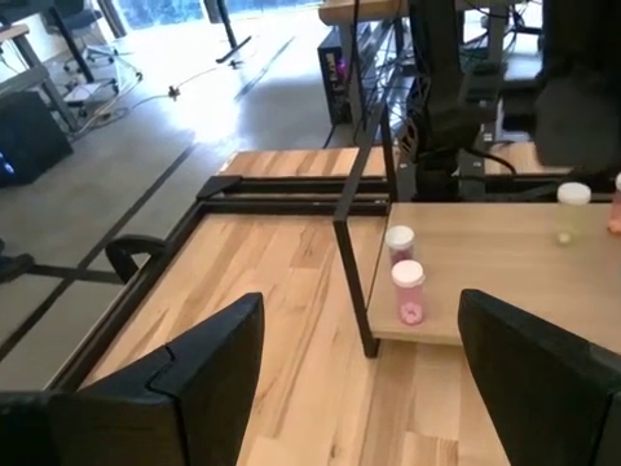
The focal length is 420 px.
Depth to pixel x=197, y=43, please. Tell me briefly. -> Depth: 4.45 metres.
Depth to pixel x=237, y=247, please. Tell me briefly. -> Depth: 0.60 metres.
Depth to pixel x=58, y=359, please. Tell me briefly. -> Depth: 1.68 metres.
